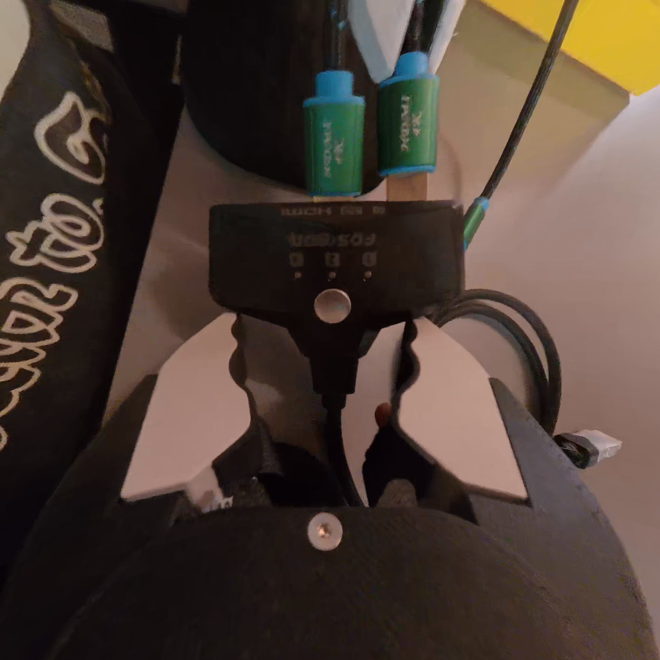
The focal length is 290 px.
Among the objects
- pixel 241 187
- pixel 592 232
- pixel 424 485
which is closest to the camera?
pixel 424 485

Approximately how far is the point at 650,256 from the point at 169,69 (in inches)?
16.17

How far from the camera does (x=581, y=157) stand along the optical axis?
26.0 centimetres

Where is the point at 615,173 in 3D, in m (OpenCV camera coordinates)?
(0.264, -0.144, 0.275)

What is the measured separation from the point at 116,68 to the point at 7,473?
0.21 meters

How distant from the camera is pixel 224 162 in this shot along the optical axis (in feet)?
0.50

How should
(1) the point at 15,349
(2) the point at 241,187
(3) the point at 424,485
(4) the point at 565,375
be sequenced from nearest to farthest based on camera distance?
(3) the point at 424,485 < (1) the point at 15,349 < (2) the point at 241,187 < (4) the point at 565,375

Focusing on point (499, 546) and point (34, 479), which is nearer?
point (499, 546)

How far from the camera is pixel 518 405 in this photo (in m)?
0.08

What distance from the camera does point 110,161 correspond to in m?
0.13

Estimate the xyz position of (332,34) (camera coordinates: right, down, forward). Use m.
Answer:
(0.001, -0.087, 0.087)

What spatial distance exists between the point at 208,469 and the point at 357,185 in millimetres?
97

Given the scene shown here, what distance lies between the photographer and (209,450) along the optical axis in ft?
0.22

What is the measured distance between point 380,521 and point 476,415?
41 mm

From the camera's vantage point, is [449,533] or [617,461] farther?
[617,461]

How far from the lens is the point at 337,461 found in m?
0.15

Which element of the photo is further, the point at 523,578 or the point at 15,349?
the point at 15,349

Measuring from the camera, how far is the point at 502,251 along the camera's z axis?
0.698 feet

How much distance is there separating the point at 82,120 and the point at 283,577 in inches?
7.06

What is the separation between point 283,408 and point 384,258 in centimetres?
8.8

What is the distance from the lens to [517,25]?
0.26 metres

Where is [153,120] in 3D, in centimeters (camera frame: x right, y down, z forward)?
(-9.1, -10.8, 14.8)

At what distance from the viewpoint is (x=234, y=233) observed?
10.5cm
